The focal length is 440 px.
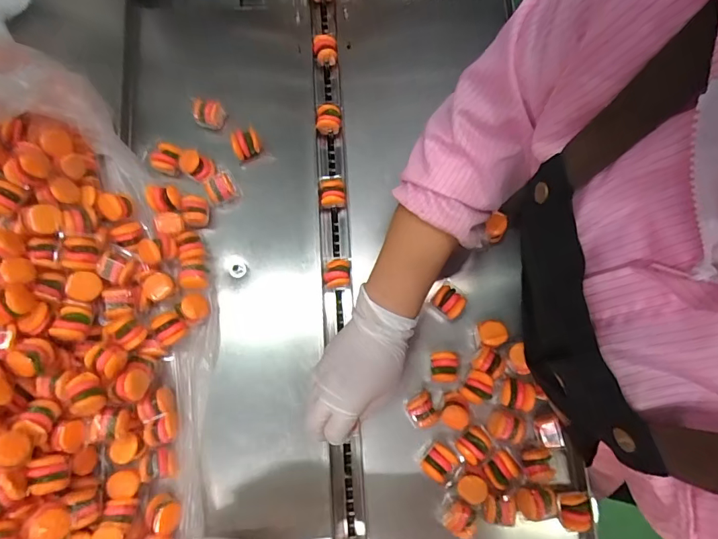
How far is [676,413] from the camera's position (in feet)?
0.785

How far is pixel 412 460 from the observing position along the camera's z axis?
47.5 cm

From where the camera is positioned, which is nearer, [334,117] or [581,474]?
[581,474]

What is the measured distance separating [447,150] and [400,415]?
291 mm

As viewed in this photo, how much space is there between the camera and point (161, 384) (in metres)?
0.486

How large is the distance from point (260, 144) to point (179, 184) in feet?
0.364

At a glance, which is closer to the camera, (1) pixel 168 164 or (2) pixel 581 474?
(2) pixel 581 474

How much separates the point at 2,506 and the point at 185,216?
30.5 centimetres

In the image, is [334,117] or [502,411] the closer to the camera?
[502,411]

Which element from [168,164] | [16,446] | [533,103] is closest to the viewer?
[533,103]

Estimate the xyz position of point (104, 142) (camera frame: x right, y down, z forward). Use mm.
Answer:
(-277, -138, 496)

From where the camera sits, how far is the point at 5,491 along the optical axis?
0.387 metres

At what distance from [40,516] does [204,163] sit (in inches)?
14.96

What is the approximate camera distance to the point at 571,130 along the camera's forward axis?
11.28 inches

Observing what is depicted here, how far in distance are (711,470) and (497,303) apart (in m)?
0.309

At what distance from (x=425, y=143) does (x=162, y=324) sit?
32.3cm

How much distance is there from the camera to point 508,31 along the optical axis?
0.331m

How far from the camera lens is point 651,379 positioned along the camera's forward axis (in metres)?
0.246

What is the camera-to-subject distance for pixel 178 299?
1.694 ft

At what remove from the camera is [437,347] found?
0.502m

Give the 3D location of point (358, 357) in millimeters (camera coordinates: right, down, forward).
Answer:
(0, 81, 408)

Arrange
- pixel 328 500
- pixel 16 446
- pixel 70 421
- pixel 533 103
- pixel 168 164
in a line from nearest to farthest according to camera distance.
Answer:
pixel 533 103, pixel 16 446, pixel 70 421, pixel 328 500, pixel 168 164

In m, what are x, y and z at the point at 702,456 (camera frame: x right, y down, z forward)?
(0.169, 0.092, 0.208)
